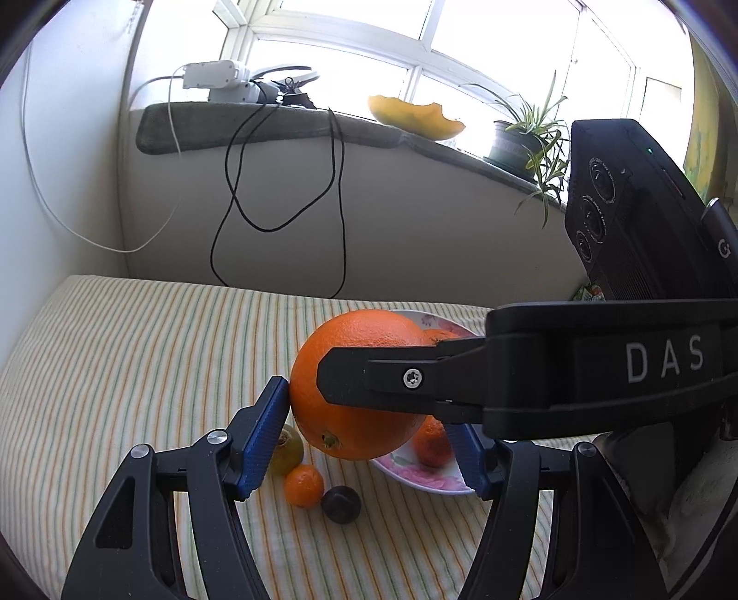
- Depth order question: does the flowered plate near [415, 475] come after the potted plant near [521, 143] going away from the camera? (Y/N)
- N
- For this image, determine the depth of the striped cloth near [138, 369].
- Approximately 0.173 m
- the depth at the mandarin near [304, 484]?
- Approximately 0.137 m
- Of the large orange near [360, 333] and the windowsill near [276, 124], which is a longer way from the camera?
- The windowsill
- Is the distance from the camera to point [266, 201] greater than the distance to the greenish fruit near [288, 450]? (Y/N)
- Y
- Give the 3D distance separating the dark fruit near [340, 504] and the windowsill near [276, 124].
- Approximately 0.437 m
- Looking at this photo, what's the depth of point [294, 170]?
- Approximately 0.382 m
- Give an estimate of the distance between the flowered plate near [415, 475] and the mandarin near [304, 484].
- Approximately 0.067 m
